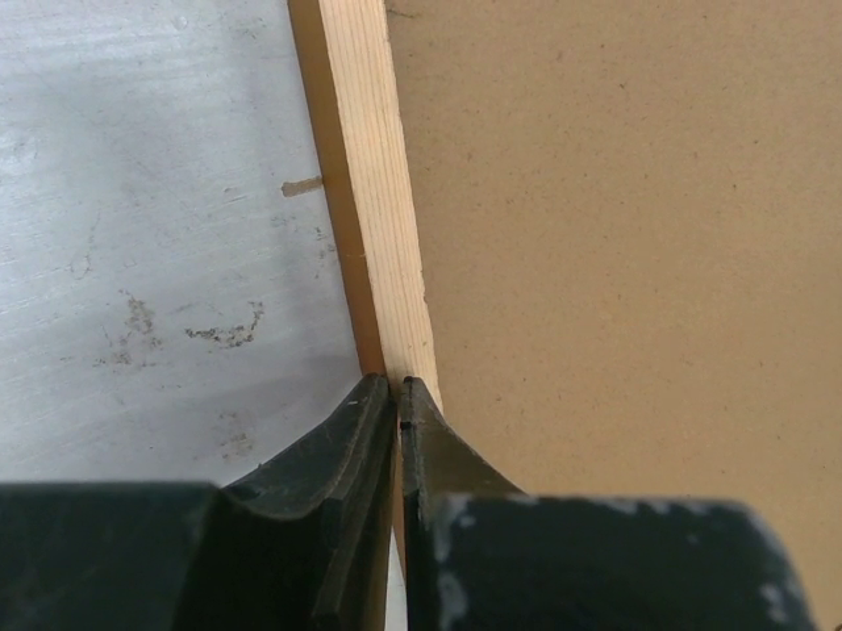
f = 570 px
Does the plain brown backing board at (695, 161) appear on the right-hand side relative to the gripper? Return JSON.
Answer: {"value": true}
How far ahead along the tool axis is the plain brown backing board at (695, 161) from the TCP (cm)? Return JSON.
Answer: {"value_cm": 7.8}
